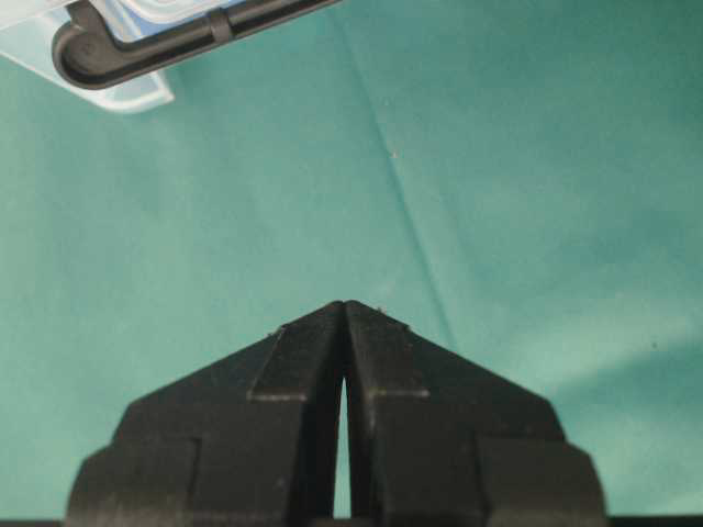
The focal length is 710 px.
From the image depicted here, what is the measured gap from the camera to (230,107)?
30.4 cm

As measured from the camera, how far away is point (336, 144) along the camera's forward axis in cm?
31.0

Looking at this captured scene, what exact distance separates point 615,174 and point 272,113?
0.154 meters

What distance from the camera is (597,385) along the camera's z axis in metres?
0.333

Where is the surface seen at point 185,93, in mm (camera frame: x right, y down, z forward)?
(-69, -76, 302)

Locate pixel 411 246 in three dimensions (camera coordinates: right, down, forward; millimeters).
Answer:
(29, -12, 319)

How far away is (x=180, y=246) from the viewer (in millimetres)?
310

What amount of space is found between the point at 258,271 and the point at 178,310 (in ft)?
0.128

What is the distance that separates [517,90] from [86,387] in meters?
0.230

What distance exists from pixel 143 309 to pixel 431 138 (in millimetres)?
146

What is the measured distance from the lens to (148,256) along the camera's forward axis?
1.015ft

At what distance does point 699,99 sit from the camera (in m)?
0.316

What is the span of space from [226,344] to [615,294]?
7.02 inches

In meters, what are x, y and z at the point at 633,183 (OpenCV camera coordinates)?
(0.128, -0.040, 0.320)

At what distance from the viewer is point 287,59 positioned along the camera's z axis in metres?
0.303

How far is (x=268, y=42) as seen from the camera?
302mm

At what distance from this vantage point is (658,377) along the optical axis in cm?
33.4

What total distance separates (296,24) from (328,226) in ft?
0.284
